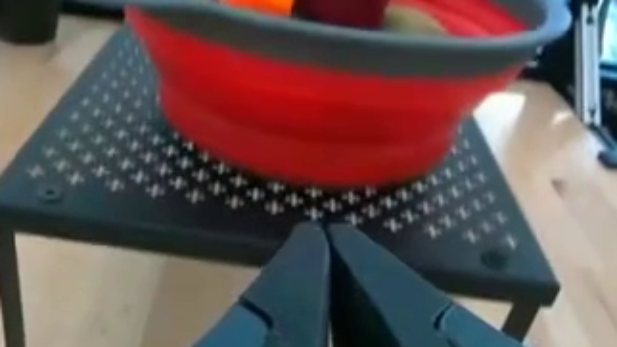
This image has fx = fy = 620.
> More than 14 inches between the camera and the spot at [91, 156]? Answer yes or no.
No
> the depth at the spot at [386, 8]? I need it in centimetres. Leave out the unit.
29.1
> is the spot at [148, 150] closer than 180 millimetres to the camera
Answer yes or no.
No
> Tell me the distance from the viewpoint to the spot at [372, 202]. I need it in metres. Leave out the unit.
0.262
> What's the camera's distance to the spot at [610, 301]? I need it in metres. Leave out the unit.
0.453
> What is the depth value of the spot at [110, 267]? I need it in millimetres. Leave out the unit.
393
